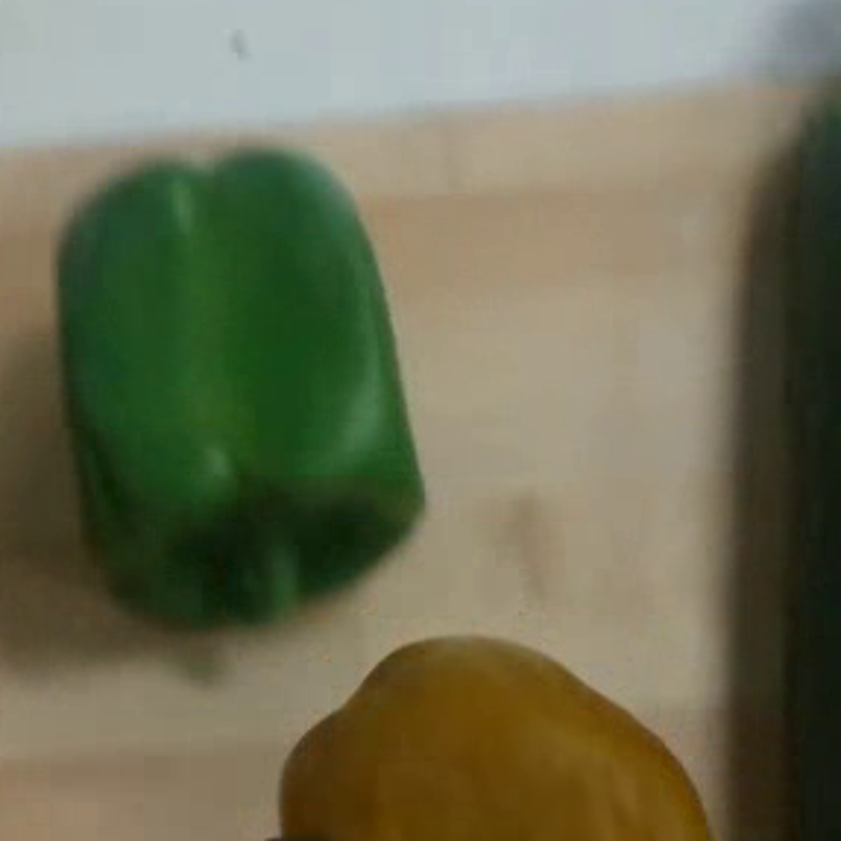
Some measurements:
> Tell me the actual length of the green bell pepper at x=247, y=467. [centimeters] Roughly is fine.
About 9 centimetres.
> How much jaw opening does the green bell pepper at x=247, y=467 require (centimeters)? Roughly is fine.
About 6 centimetres.
